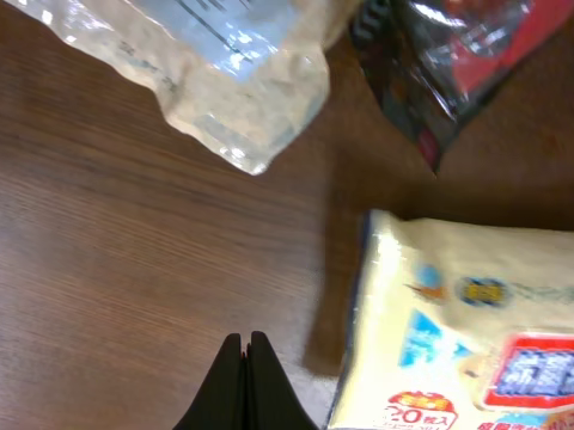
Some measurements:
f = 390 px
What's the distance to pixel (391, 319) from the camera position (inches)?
roughly 7.0 inches
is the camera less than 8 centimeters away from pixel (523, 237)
nope
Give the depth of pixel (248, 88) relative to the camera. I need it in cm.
roughly 14.5 centimeters
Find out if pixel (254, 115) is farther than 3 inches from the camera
yep
